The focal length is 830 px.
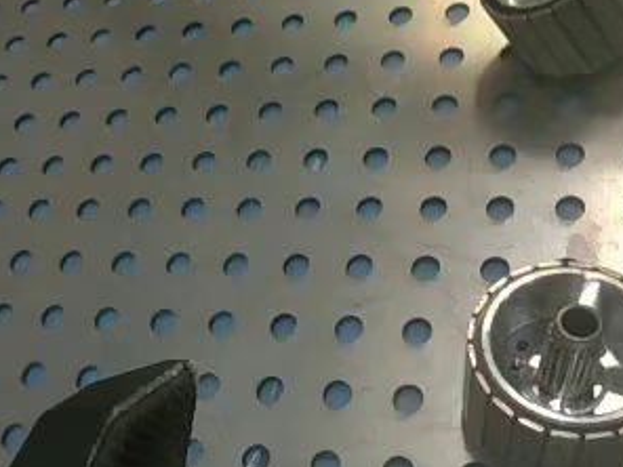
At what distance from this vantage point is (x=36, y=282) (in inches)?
8.35

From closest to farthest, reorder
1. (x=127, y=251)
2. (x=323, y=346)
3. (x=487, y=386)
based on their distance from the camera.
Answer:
(x=487, y=386) → (x=323, y=346) → (x=127, y=251)

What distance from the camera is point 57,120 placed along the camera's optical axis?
0.24 meters

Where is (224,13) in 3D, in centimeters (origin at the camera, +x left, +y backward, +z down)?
(2.4, -24.2, -6.1)

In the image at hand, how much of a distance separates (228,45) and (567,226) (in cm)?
10.9

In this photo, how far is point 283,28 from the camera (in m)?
0.23

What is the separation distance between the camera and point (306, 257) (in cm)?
19.2

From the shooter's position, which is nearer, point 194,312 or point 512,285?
point 512,285

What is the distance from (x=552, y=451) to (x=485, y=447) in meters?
0.02

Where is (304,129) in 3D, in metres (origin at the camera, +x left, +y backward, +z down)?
(0.001, -0.212, -0.025)

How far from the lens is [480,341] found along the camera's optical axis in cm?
14.4

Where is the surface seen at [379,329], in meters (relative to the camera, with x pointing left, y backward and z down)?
(-0.015, -0.177, 0.021)

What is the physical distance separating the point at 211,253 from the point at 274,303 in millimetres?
23

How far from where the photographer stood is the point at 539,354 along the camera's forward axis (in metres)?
0.14

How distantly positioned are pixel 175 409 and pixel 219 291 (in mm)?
97

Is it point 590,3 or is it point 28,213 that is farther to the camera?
point 28,213

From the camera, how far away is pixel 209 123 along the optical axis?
0.22 m

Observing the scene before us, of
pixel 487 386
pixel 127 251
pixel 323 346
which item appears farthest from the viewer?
pixel 127 251

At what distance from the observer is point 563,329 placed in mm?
137

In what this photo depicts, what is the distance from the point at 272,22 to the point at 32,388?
0.379ft

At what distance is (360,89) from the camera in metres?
0.21
